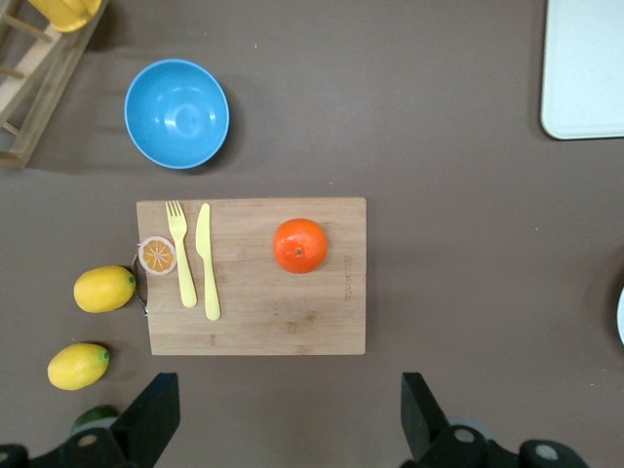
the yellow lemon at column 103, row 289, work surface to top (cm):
5.7
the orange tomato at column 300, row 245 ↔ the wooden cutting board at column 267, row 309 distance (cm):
13.3
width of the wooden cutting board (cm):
32.3
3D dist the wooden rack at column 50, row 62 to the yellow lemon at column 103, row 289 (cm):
30.8
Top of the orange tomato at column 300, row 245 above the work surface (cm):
6.8
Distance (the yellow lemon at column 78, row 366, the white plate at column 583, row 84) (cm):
82.0
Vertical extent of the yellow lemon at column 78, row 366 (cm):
5.5
